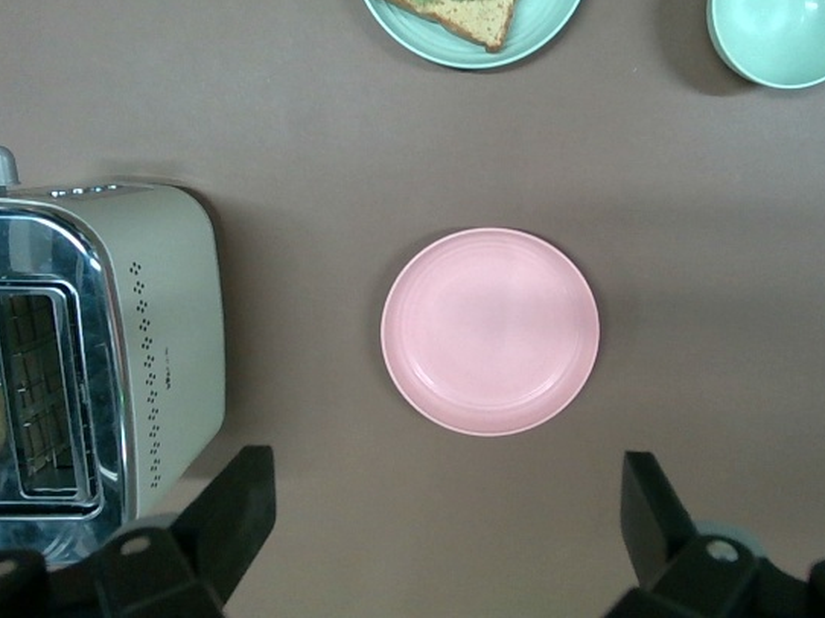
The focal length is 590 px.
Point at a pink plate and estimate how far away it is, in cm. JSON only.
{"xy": [490, 332], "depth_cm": 55.7}
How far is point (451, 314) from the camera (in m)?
0.552
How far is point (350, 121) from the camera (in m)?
0.521
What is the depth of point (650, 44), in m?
0.517
